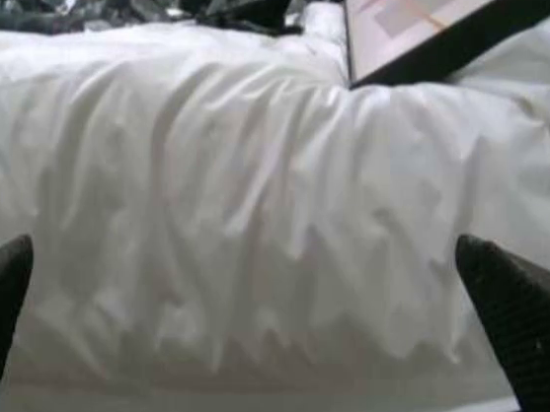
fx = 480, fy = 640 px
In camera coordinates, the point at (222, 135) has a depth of 0.43 m.
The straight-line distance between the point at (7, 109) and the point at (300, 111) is 0.27 m.
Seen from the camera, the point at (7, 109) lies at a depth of 0.43 m.
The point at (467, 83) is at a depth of 0.49 m.
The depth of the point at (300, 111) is 0.44 m.
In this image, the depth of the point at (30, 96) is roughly 0.43 m.
